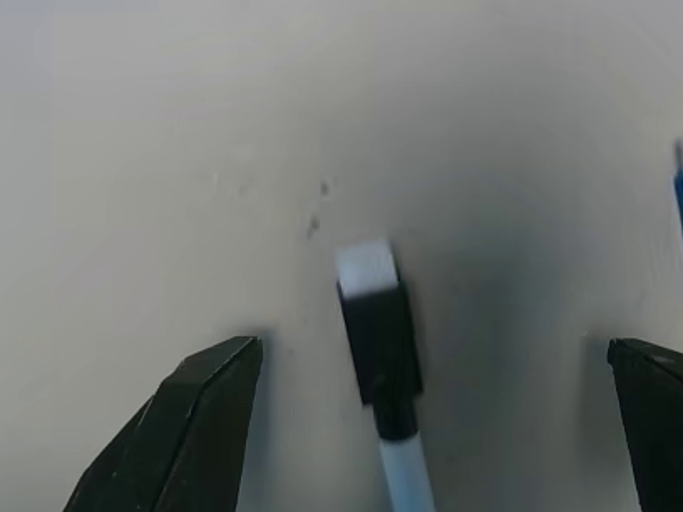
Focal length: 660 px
- How far away does point (179, 188) sit from the point where this was shot (mm)? Roughly is fine. Reply in plain English.
- Its depth is about 117mm.
- What's the depth to point (362, 163) (mm)? Roughly is fine. Reply in plain English.
- The depth is 118mm.
- Can you measure point (179, 188) to point (571, 486) (mm)? Roughly is fine. Reply in plain English.
- Straight line: 104mm.
- In terms of distance from the camera, does point (571, 486) exceed point (208, 124)?
- yes
- how far apart point (613, 298) and point (362, 163)
In mm, please. Roughly is fine. Reply in plain English.
- 57mm
